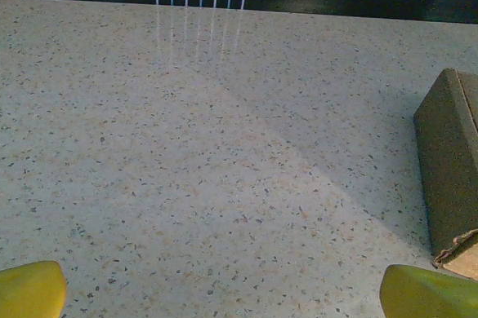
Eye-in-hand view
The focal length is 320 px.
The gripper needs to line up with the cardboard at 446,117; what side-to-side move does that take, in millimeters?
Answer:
right by 168
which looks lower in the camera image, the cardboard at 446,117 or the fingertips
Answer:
the fingertips
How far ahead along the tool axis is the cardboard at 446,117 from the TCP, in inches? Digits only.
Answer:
6.4
